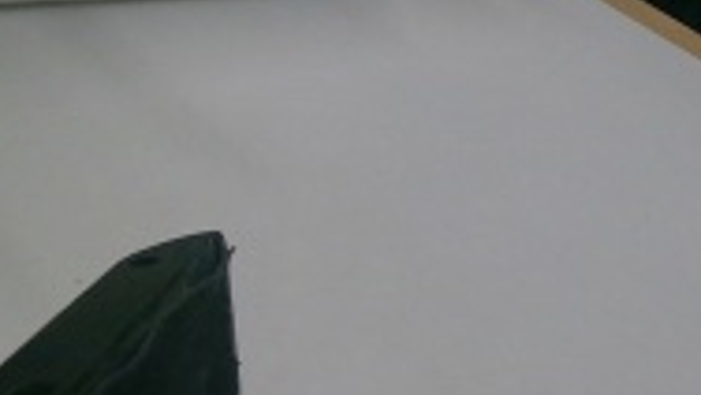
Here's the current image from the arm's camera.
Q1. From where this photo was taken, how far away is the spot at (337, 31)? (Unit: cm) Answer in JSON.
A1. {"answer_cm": 39.9}

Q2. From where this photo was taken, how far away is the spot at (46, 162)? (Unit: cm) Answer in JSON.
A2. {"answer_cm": 27.9}

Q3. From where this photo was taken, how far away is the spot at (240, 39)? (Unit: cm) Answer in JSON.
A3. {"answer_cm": 37.1}

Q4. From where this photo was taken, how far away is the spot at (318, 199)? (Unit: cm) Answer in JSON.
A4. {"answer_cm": 29.0}

